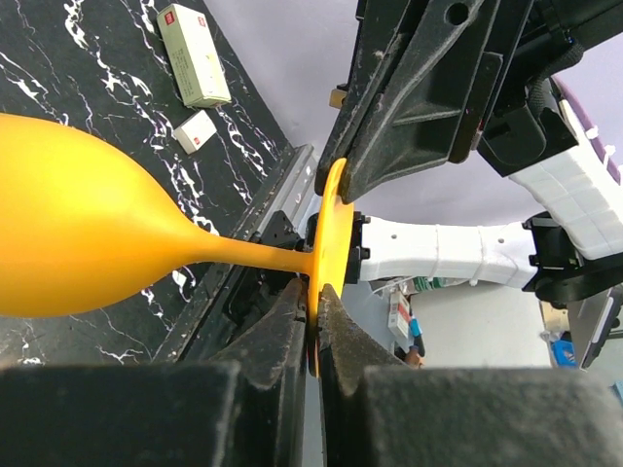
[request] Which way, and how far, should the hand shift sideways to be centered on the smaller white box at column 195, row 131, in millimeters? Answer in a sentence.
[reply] The left/right gap between the gripper fingers and the smaller white box at column 195, row 131 measures 141 mm to the left.
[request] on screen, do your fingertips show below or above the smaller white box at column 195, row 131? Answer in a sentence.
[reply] The fingertips appear below the smaller white box at column 195, row 131 in the camera image.
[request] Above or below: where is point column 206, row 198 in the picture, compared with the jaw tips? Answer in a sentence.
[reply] Point column 206, row 198 appears above the jaw tips in the picture.
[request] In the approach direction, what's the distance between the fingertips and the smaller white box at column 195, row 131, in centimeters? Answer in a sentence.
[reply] The approach depth from the fingertips to the smaller white box at column 195, row 131 is about 32.8 cm.
